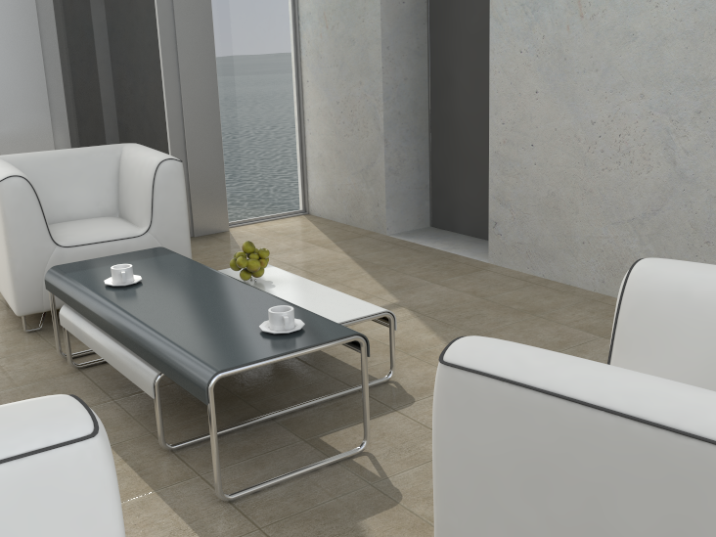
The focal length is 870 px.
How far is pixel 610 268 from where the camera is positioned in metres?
4.00

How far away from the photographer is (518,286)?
4.24m

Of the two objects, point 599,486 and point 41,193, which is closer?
point 599,486

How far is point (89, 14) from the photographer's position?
16.1 ft

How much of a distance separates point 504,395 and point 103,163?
11.1 ft

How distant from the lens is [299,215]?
6.04 m

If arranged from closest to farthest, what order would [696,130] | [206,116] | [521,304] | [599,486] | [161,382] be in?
[599,486] → [161,382] → [696,130] → [521,304] → [206,116]

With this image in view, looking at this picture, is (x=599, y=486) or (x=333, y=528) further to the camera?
(x=333, y=528)

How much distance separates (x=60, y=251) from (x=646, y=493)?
3.09 m

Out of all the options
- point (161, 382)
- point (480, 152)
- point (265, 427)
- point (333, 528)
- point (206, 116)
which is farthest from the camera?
point (206, 116)

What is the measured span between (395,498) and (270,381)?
3.11ft

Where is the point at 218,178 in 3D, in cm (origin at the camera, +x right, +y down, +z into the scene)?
(-89, -57, 553)

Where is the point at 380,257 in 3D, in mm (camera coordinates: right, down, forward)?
(123, -60, 4853)

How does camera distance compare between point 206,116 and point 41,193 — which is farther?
point 206,116

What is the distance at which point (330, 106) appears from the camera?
5623 mm

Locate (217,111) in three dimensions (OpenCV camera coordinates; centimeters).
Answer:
(-88, -99, 544)

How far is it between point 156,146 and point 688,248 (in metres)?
3.15

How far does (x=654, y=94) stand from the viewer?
11.9 feet

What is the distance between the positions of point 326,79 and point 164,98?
41.1 inches

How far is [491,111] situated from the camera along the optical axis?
444 cm

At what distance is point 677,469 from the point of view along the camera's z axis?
1.22 metres

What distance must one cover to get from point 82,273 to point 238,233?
2.35 meters

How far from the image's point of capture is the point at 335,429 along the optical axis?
278cm
